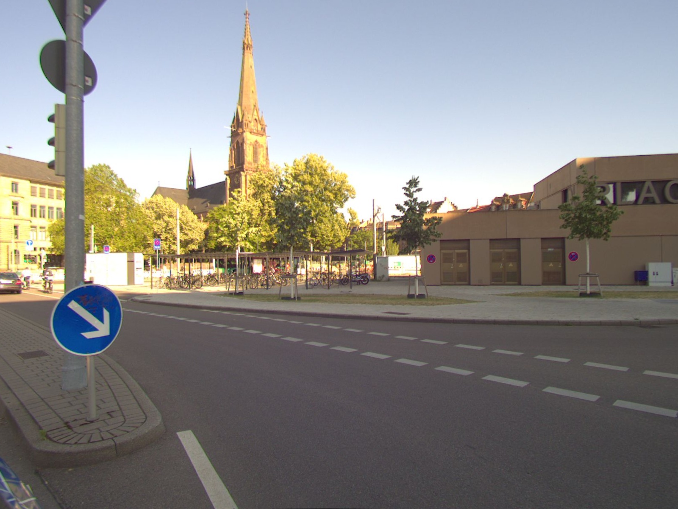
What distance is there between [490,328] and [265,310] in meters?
7.11

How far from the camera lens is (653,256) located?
25139 mm

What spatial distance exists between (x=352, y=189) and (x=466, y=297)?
176ft

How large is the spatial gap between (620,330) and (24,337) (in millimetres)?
12756

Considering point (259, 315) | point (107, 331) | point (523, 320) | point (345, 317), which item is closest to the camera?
point (107, 331)

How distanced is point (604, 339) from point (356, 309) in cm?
768

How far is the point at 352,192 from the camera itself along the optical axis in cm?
7270

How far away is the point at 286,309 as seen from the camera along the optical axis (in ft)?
47.2

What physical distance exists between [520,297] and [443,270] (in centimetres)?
703

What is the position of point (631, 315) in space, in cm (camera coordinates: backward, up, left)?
(-1177, -161, -797)

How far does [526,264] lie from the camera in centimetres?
2623

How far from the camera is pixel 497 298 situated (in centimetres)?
1936

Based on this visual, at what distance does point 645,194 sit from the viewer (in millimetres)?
25250

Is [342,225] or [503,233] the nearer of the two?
[503,233]

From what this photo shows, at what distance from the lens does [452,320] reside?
1104 centimetres

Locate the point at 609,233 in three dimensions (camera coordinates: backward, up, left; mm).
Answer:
(-19098, 884, -12012)

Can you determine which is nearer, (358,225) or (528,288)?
(528,288)

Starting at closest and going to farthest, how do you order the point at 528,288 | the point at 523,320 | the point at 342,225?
the point at 523,320, the point at 528,288, the point at 342,225

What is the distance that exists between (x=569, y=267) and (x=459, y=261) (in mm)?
6305

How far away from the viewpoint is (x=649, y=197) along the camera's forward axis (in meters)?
25.9

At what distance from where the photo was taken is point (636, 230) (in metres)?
25.2

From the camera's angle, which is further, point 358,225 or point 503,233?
point 358,225

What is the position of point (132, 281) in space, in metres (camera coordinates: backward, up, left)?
(-37.18, -2.30, 18.36)
